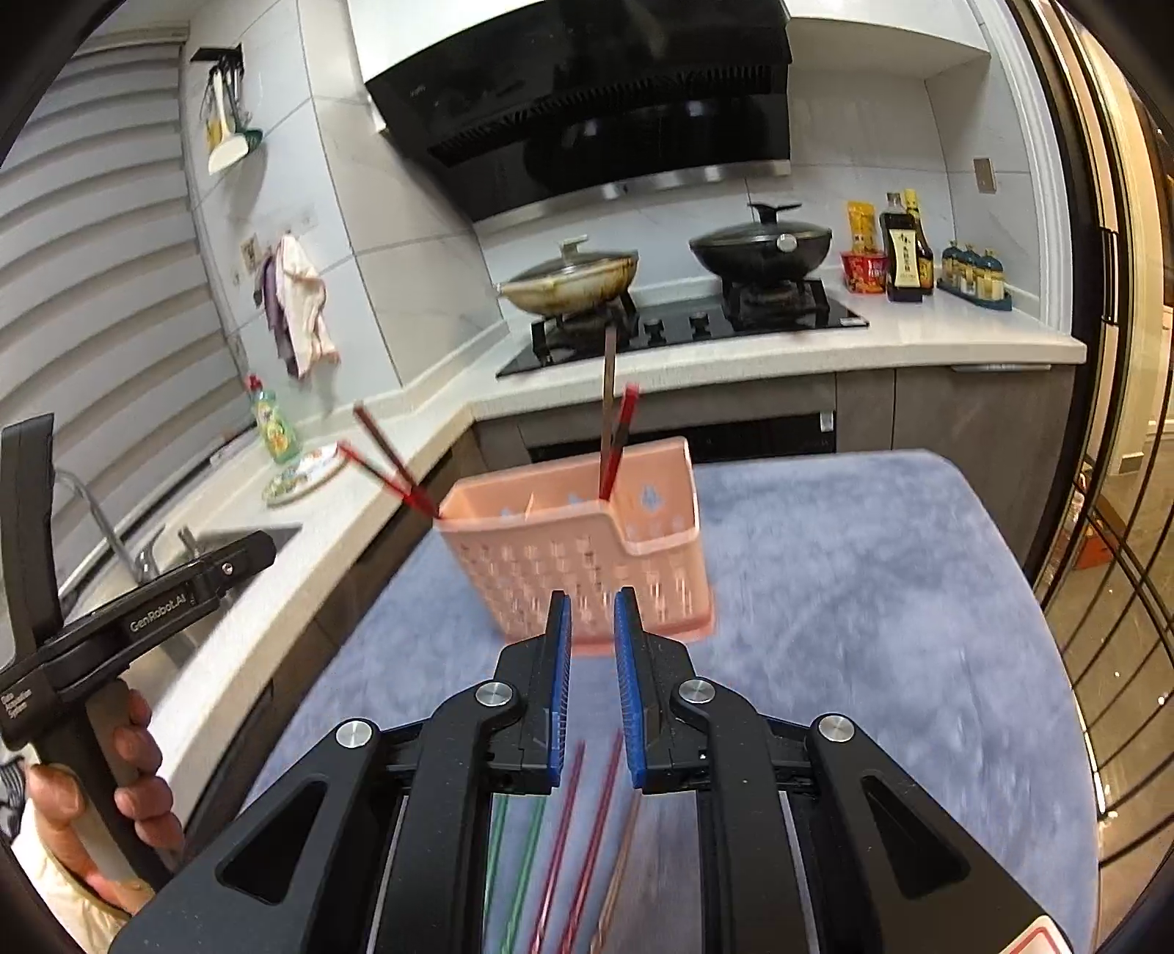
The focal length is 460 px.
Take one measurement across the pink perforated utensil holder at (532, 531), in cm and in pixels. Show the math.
True span: about 15.2 cm
Opposite edges: (558, 461), (587, 648)
Apparent span = sqrt((587 - 558)^2 + (648 - 461)^2) = 189 px
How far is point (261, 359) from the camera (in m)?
0.877
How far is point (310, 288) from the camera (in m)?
0.737
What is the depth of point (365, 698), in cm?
36.9
